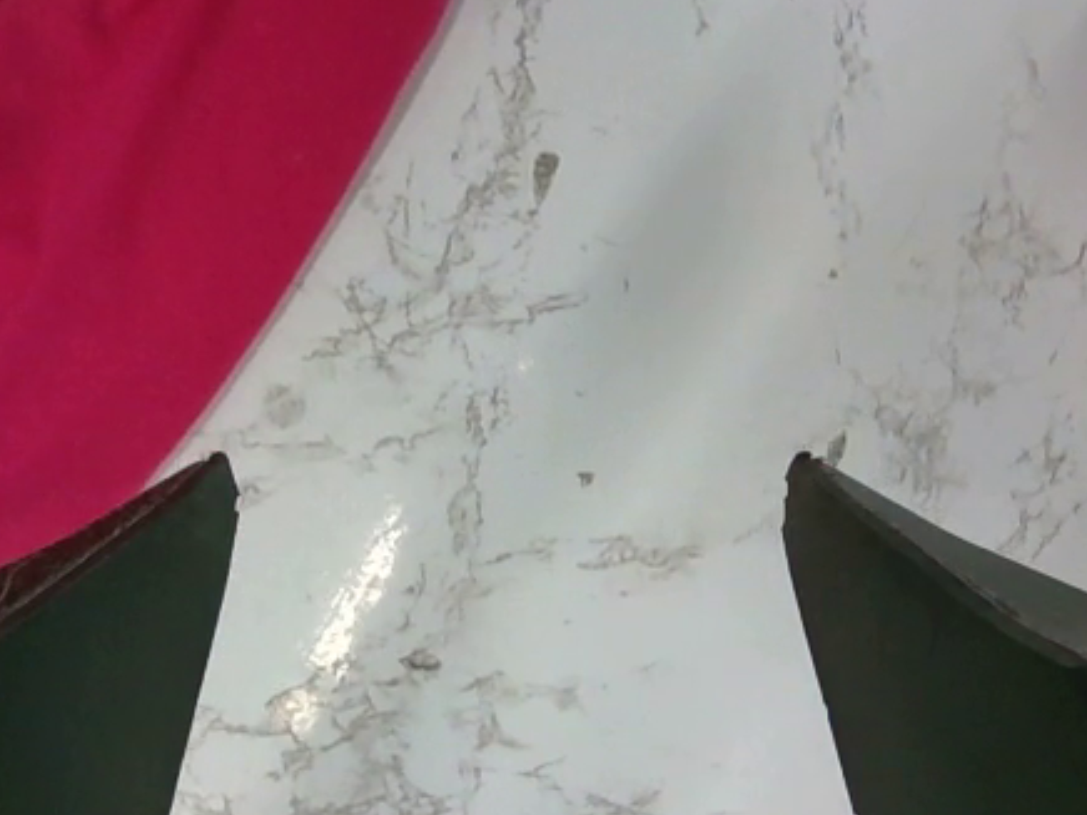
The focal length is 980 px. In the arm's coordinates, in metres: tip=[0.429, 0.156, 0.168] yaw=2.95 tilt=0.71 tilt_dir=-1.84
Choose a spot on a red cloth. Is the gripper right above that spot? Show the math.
Red cloth: pixel (83, 23)
Where the gripper would land: (479, 341)
Error right in the image ≈ -0.105 m
Error up in the image ≈ 0.091 m
Image right, in the arm's axes = (cos(yaw), sin(yaw)) = (cos(2.95), sin(2.95)) = (-0.982, 0.190)
Image up, in the arm's axes = (-sin(yaw), cos(yaw)) = (-0.190, -0.982)
Move = error right × image right + error up × image up = -0.105 × (-0.982, 0.190) + 0.091 × (-0.190, -0.982) = (0.086, -0.109) m
New position = tip + move = (0.429, 0.156) + (0.086, -0.109) = (0.515, 0.047) m
Distance to move = √(0.086² + (-0.109)²) = 0.139 m
Lined up (within 0.02 m)? 0.139 ≥ 0.02, so no
